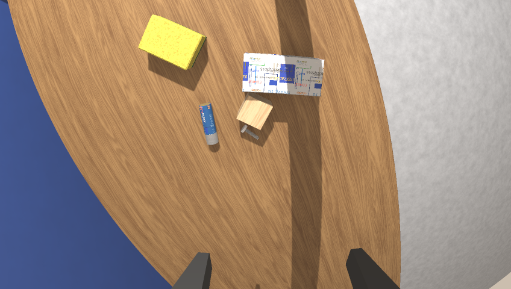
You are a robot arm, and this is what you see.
Q: How far ahead along the tool axis is the box seen at 282,74 from the TCP?
A: 26.1 centimetres
Q: How far ahead along the tool axis is the battery seen at 208,123 from the TCP?
A: 29.6 centimetres
Q: How far ahead along the tool axis is point 284,28 from the TCP?
A: 31.9 centimetres
Q: How far ahead along the tool axis is the block seen at 254,110 from the TCP?
A: 27.5 centimetres
Q: How far ahead along the tool axis is the bolt seen at 249,132 from the TCP?
A: 30.7 centimetres
Q: How far ahead along the tool axis is point 262,182 from the TCP?
A: 31.6 centimetres
